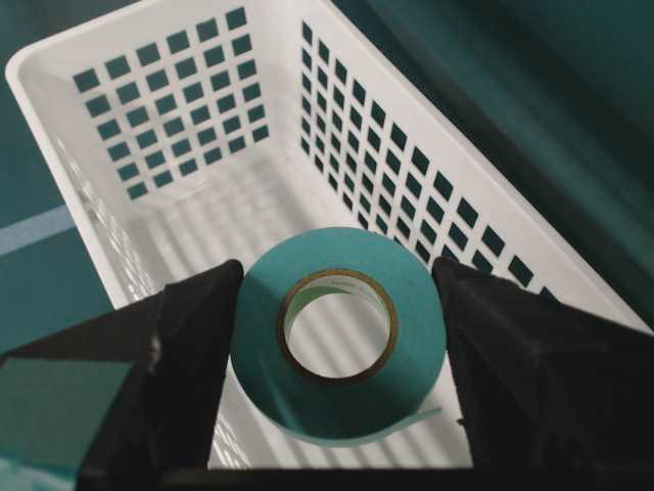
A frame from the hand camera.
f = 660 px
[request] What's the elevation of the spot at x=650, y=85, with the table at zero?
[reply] 8 cm
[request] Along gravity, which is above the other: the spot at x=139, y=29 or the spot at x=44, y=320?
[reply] The spot at x=139, y=29
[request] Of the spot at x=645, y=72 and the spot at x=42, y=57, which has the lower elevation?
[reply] The spot at x=645, y=72
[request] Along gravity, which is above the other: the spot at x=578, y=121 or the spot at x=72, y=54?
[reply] The spot at x=72, y=54
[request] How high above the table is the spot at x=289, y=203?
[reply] 0 cm
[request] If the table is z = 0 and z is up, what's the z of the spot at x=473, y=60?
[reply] 2 cm
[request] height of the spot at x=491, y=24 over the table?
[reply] 4 cm
